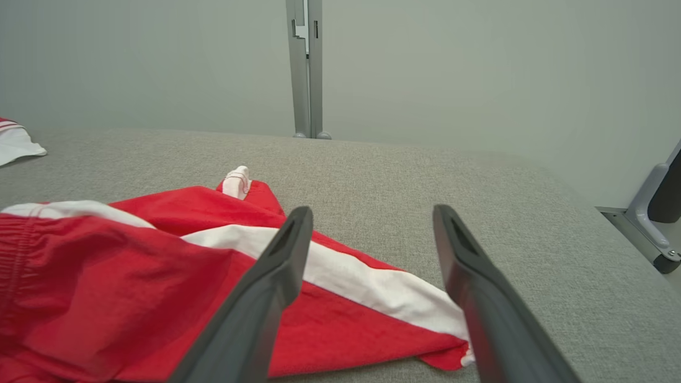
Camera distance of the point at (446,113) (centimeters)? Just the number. 73
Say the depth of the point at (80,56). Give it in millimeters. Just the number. 733
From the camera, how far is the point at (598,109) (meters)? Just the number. 0.67
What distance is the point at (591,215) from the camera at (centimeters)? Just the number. 33
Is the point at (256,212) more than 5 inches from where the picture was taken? Yes.
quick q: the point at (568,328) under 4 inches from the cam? No.
